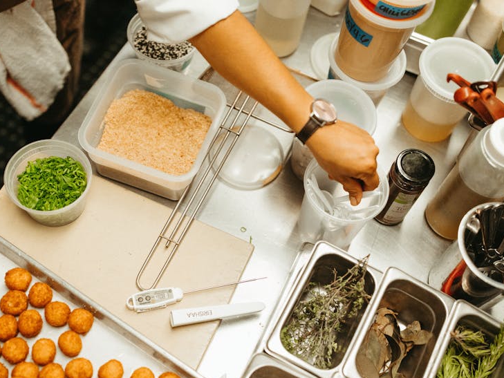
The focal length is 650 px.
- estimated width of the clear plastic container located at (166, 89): 0.179 m
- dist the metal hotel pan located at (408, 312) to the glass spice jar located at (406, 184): 0.154 m
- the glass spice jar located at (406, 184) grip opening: 0.045 m
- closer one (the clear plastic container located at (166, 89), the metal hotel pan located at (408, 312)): the metal hotel pan
